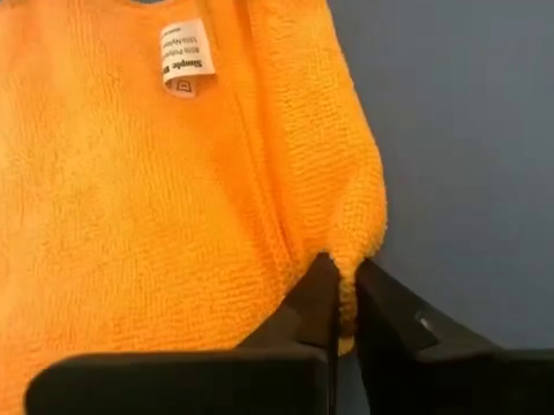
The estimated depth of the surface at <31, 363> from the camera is 11.2 cm.
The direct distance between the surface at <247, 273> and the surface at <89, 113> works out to 8.1 cm.
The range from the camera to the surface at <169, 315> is 11.2 cm.
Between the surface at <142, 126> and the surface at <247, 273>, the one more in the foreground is the surface at <247, 273>.
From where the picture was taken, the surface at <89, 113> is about 13.7 cm away.
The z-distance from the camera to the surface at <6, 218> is 13.0 cm.
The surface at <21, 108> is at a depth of 14.1 cm.
